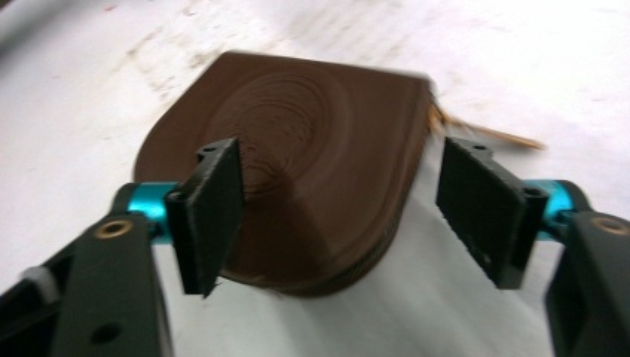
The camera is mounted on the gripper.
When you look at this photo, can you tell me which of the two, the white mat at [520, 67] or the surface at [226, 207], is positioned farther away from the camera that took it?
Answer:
white mat at [520, 67]
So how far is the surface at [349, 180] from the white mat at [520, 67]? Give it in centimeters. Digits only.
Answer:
9
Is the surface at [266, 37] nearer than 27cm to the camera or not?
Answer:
Yes
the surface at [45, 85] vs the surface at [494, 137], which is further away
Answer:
surface at [45, 85]
